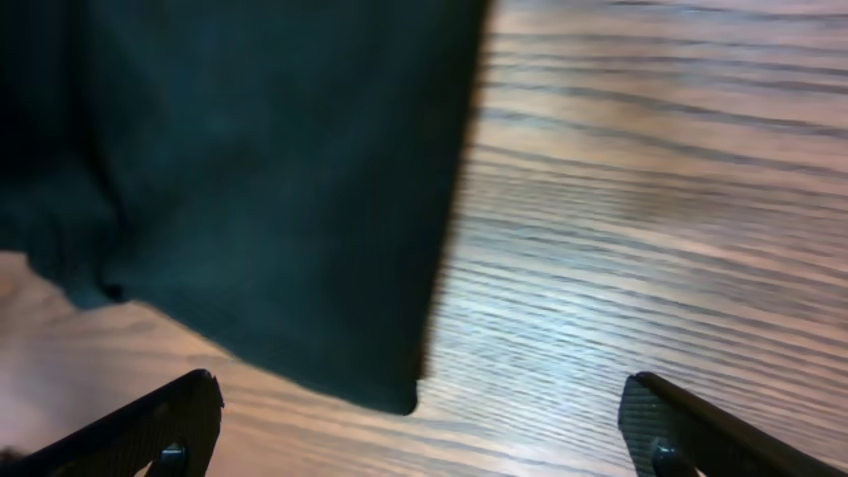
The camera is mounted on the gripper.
From the fingertips, the distance to the fabric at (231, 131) comes to 0.12 m.
